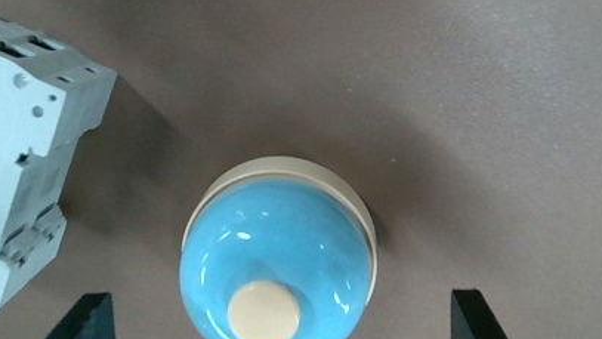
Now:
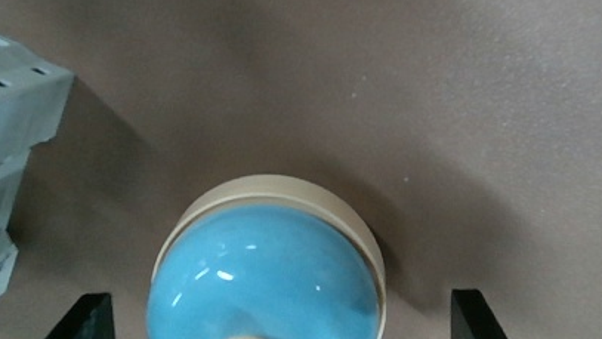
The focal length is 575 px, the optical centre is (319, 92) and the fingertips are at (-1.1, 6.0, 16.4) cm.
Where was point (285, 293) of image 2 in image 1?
[294, 249]
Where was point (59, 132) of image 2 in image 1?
[104, 121]
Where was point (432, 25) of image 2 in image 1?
[414, 32]
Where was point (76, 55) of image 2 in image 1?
[118, 57]
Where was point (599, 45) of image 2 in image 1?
[551, 48]
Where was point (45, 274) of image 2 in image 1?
[89, 242]
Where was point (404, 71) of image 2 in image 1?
[391, 70]
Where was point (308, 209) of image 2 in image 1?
[312, 183]
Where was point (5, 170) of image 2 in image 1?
[61, 153]
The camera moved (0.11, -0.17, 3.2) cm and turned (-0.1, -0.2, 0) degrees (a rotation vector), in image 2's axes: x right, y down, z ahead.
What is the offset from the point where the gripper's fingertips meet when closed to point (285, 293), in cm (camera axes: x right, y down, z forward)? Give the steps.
Match in image 1: (294, 249)
Lens distortion: small
Corrected for the turn = (294, 249) rotated by (0.1, 0.2, 0) degrees = (296, 248)
Shift in y = 248 - 293 = -45 px
Pixels from centre = 248 - 92 = 156 px
Depth = (focal length · move down - pixels from centre · move ahead) / shift = (575 · (-0.17) - 156 · 3.2) / (-45) = (-97.75 - 499.2) / (-45) = -596.95 / (-45) = 13.3 cm
Right of the camera = (x - centre x) · depth / focal length = (285 - 319) · 13.3 / 575 = -0.8 cm
Down from the camera = (y - centre y) · depth / focal length = (293 - 92) · 13.3 / 575 = 4.6 cm
From the fingertips = (right, down, depth) - fingertips = (-0.8, 4.6, 13.3) - (-1.1, 6.0, 16.4) = (0.3, -1.4, -3.1) cm
Between the fingers? maybe
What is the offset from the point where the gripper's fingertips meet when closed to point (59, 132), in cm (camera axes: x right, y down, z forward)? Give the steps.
Match in image 1: (104, 121)
Lens distortion: small
Corrected for the turn = (104, 121) rotated by (0.1, 0.2, 0) degrees = (106, 120)
Shift in x = 106 - 59 = 47 px
Pixels from centre = 106 - 319 = -213 px
Depth = (focal length · move right - pixels from centre · move ahead) / shift = (575 · 0.11 - (-213) · 3.2) / 47 = (63.25 - (-681.6)) / 47 = 744.85 / 47 = 15.8 cm
Right of the camera = (x - centre x) · depth / focal length = (59 - 319) · 15.8 / 575 = -7.1 cm
Down from the camera = (y - centre y) · depth / focal length = (132 - 92) · 15.8 / 575 = 1.1 cm
From the fingertips = (right, down, depth) - fingertips = (-7.1, 1.1, 15.8) - (-1.1, 6.0, 16.4) = (-6.0, -4.9, -0.6) cm
Between the fingers? no
